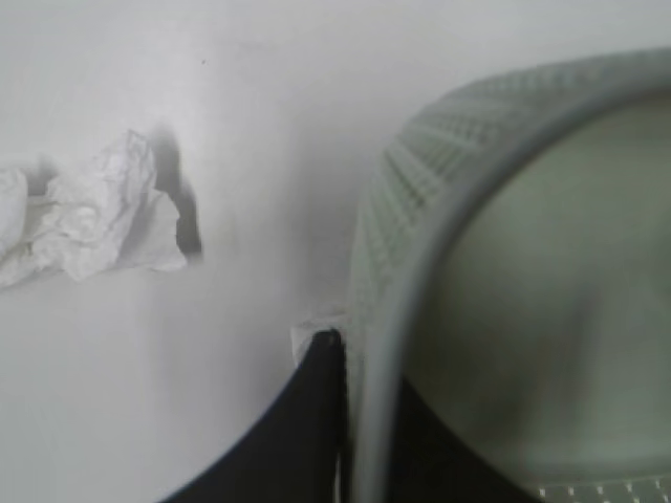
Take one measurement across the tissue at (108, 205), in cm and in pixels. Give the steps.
Physical size ≈ 4.7 cm
Edges: (7, 217), (170, 199)
Size in the image = √((170 - 7)² + (217 - 199)²) = 164 px
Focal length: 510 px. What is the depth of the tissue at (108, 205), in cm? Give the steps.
Depth = focal length · physical size / size in the image = 510 · 4.7 / 164 = 14.6 cm
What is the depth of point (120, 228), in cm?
14.6
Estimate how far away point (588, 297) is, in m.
0.16
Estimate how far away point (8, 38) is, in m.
0.16
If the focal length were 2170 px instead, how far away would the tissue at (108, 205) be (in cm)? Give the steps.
Depth = focal length · physical size / size in the image = 2170 · 4.7 / 164 = 62.2 cm
